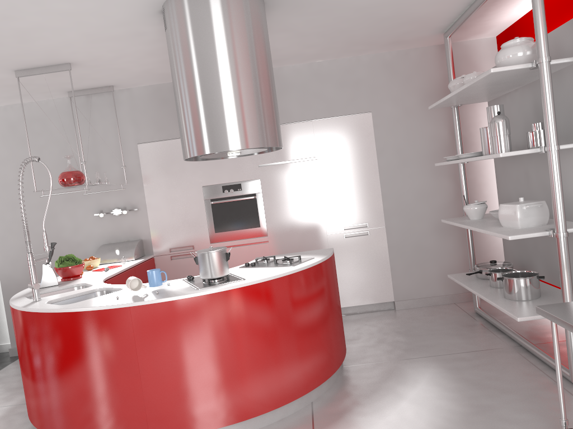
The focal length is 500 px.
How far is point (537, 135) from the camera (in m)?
3.08
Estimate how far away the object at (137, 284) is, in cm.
298.1
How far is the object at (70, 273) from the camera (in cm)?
403.3
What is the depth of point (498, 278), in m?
3.82
